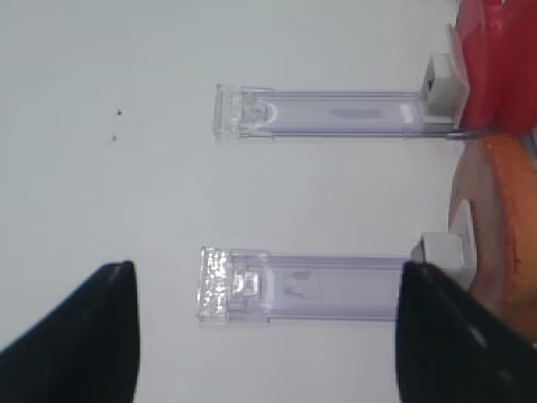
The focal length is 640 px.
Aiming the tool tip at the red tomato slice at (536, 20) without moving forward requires six inches to the right and zero inches up.
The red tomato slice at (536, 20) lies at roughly thirteen inches from the camera.
